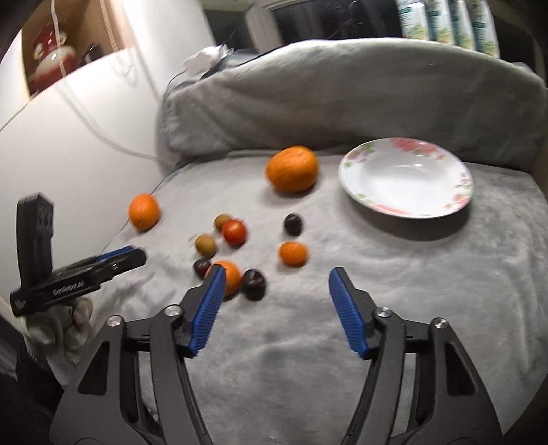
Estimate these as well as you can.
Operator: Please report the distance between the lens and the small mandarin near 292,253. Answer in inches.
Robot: 8.0 inches.
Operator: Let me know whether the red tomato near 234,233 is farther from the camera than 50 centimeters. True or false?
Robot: False.
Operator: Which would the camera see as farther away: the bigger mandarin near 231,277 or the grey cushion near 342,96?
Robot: The grey cushion.
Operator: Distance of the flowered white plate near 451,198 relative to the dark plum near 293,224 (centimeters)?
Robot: 19.4 centimeters.
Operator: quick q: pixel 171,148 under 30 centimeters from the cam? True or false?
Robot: False.
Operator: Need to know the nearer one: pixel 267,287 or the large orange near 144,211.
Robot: Pixel 267,287.
